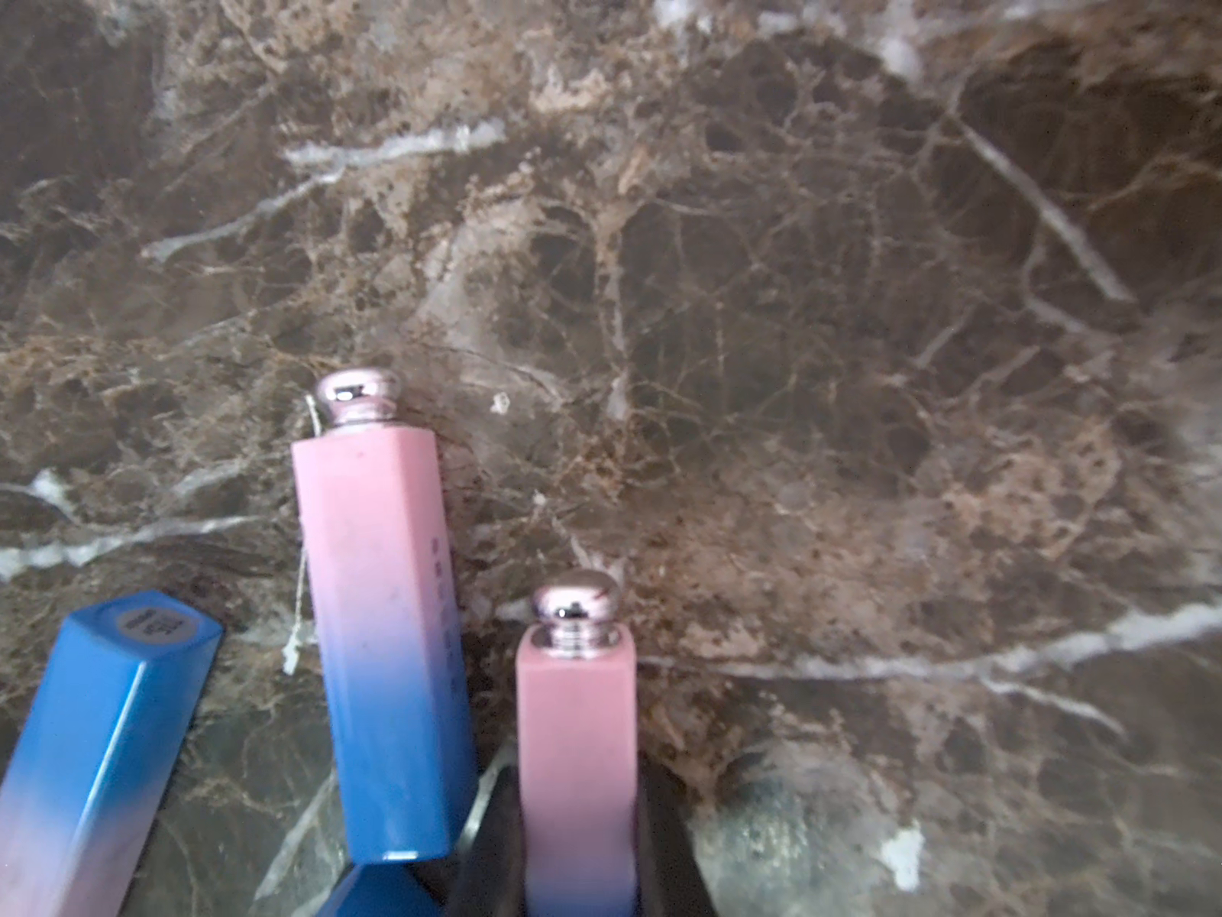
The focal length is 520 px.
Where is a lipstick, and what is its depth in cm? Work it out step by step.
Location: (576, 739)
Endpoints: (518, 744), (637, 743)
Size in pixels = sqrt((637 - 518)**2 + (744 - 743)**2) = 119 px
Physical size ~ 1.9 cm
Depth = focal length * physical size / size in pixels = 520 * 1.9 / 119 = 8.3 cm
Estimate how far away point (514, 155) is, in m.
0.105
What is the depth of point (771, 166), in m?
0.101
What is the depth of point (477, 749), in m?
0.107
